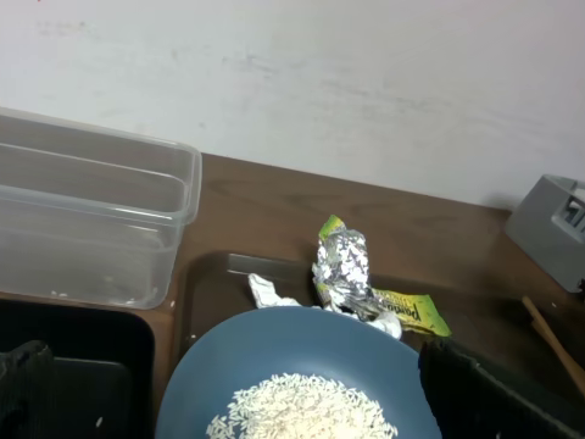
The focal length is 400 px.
- how far in front of the tool tip is the foil wrapper seen at x=343, y=282, along the approach
[A] 15.3 cm
[B] 22.8 cm
- B
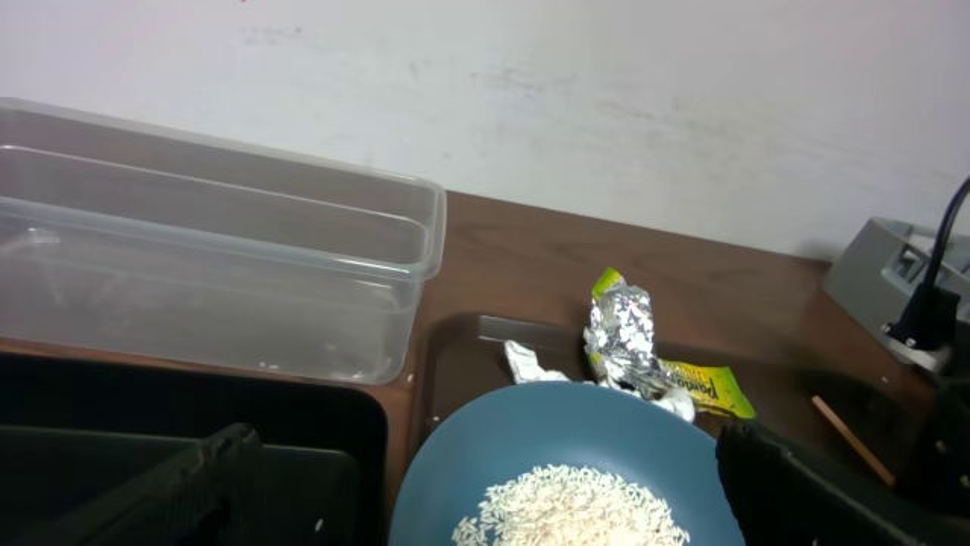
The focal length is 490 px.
- how far in front of the tool tip is the light-blue bowl seen at x=537, y=423, along the approach
[A] 3.1 cm
[B] 1.4 cm
[C] 14.8 cm
[D] 6.8 cm
- C
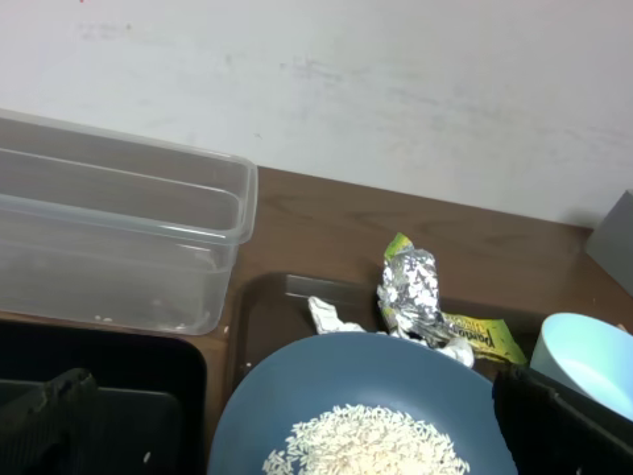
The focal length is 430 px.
- how far in front of the tool tip is the light-blue bowl seen at x=591, y=356, along the approach
[A] 21.3 cm
[B] 13.3 cm
- A
